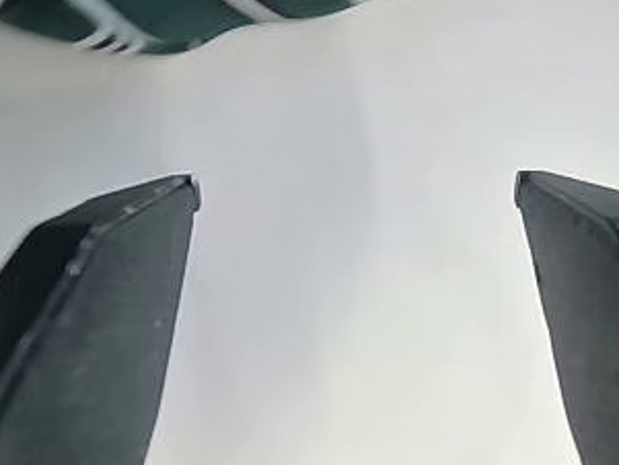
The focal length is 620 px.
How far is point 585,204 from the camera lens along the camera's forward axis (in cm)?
7.5

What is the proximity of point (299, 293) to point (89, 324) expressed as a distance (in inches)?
2.60

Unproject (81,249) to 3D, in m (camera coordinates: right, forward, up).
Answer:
(-0.024, 0.068, -0.002)

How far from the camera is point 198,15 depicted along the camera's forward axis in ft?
0.377

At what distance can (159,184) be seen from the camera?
0.091 m

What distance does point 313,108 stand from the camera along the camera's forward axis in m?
0.130

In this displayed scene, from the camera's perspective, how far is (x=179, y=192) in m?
0.093

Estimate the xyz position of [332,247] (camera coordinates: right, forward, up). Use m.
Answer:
(0.005, 0.133, -0.003)

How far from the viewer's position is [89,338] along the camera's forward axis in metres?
0.067

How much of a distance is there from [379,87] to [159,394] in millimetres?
81

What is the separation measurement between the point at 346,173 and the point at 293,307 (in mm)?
31

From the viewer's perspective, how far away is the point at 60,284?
2.52 inches

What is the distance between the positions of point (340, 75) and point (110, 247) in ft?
0.252

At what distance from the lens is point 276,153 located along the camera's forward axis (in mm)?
127

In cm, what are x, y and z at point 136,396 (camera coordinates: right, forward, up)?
(-2.1, 8.1, -2.0)

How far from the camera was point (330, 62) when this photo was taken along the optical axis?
0.131 meters
